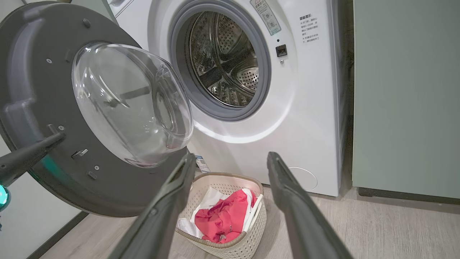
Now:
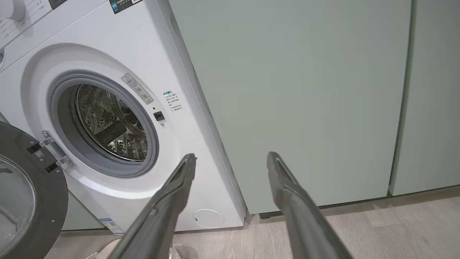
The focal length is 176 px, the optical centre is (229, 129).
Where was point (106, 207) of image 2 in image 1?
[200, 144]
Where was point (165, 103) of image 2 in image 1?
[298, 32]
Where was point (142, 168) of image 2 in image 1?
[242, 113]
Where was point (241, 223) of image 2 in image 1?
[336, 194]
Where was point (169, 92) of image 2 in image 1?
[308, 17]
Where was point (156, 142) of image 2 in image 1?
[267, 85]
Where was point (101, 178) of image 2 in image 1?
[202, 117]
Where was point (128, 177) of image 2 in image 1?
[226, 119]
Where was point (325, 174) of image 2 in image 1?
out of view
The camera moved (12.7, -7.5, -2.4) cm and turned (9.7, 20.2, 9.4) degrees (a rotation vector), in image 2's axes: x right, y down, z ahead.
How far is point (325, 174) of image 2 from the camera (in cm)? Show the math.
Match in image 1: out of view, so can't triangulate
Estimated depth ≈ 47.2 cm
